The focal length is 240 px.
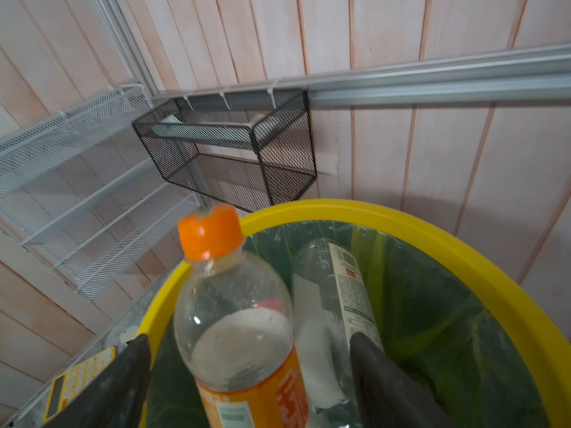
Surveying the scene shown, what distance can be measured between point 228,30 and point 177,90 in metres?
0.217

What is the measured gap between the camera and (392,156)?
0.361 meters

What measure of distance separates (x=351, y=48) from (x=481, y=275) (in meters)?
0.263

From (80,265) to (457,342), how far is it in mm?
689

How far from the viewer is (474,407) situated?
0.616 ft

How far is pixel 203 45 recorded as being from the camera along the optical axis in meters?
0.411

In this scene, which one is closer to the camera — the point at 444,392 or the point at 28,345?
the point at 444,392

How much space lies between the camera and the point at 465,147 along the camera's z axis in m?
0.310

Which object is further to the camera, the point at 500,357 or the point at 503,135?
the point at 503,135

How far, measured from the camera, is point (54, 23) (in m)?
0.393

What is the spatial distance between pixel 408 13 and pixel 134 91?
1.631 feet

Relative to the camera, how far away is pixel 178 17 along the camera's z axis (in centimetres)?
40.0

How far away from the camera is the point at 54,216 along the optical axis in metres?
0.454

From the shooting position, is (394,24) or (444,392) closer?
(444,392)

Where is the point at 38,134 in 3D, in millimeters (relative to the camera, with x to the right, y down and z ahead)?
(-452, -137, 371)

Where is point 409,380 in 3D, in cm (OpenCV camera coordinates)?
(3.4, 4.4, 7.4)

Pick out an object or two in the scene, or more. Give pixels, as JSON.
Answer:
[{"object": "orange-capped bottle", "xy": [234, 296]}]

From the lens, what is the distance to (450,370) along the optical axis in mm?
210
